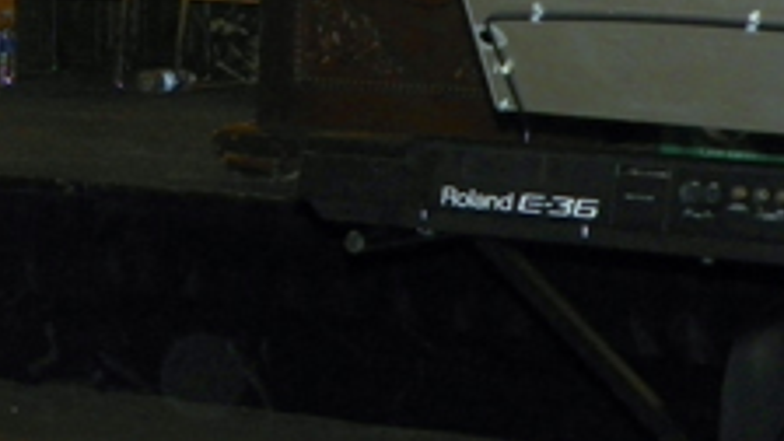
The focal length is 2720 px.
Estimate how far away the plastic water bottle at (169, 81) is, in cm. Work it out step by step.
Edges: (135, 81), (196, 81)
Actual size ≈ 16.6 cm
Size in the image = 196 − 135 = 61 px
Depth = focal length × actual size ÷ size in the image = 2720 × 16.6 ÷ 61 = 740.2 cm
